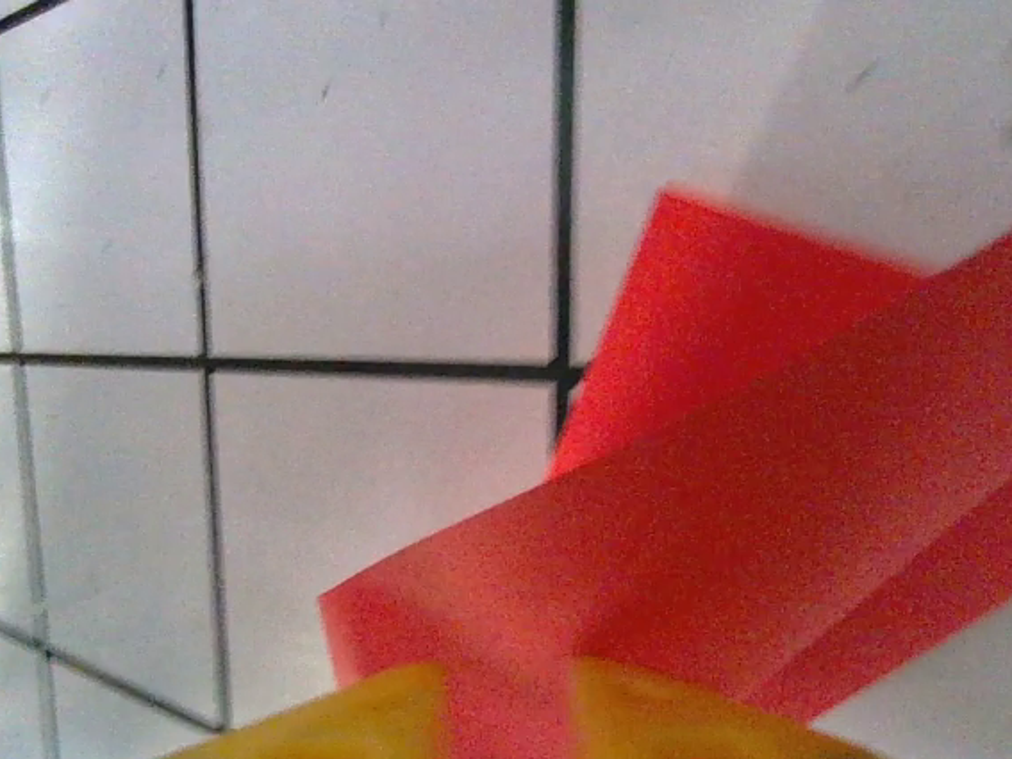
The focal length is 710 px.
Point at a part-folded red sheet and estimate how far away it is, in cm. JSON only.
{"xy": [809, 456], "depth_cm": 8.4}
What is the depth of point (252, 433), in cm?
17.0
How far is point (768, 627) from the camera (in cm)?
8.9
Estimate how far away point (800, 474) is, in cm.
8.4
